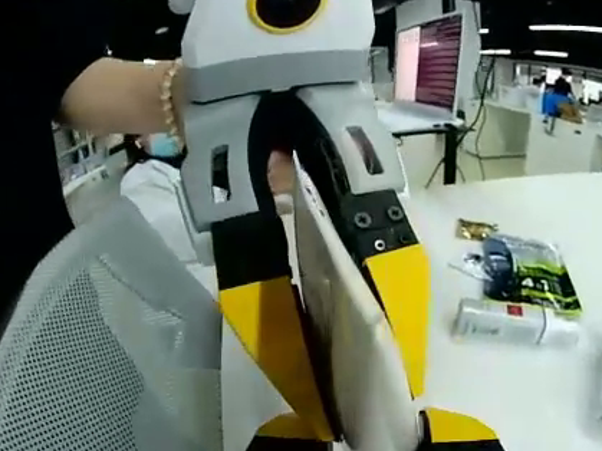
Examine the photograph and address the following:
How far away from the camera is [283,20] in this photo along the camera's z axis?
9.2 centimetres

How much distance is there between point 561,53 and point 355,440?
6105mm

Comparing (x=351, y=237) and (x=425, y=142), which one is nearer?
(x=351, y=237)

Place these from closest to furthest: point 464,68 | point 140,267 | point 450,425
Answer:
point 450,425 < point 140,267 < point 464,68

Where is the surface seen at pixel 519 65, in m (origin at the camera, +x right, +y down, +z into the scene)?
(3.481, -3.037, 3.742)

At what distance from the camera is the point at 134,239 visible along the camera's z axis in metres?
0.282

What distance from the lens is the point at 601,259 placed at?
26.9cm

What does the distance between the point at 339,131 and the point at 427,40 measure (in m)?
0.666

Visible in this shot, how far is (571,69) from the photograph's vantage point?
3.140 meters

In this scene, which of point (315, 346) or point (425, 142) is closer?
point (315, 346)

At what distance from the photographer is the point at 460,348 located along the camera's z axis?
22.2 cm

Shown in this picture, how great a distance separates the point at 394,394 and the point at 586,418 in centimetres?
21.9

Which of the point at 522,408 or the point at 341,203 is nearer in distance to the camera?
the point at 341,203

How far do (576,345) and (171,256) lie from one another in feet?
1.414

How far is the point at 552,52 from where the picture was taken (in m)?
3.257

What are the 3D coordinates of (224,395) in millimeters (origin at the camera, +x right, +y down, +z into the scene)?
(-76, 144, 232)

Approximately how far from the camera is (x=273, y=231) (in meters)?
0.097

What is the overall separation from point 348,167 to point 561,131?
2.922 meters

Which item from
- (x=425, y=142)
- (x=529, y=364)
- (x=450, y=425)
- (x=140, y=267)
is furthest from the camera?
(x=425, y=142)

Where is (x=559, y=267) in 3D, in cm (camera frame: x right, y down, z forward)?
(31.7, 4.3, 27.3)

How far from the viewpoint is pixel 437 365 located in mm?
213

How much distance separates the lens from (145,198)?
2.291 feet

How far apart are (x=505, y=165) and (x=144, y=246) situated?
3672 mm
